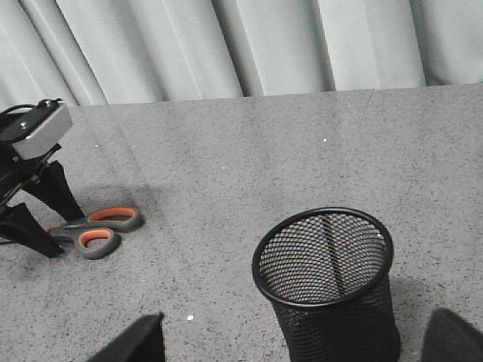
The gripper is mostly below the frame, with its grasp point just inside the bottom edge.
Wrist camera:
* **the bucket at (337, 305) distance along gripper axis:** 0.129 meters.
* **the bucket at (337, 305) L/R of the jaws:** Right.
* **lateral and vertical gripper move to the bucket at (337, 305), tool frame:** 0.024 meters to the right and 0.067 meters down.
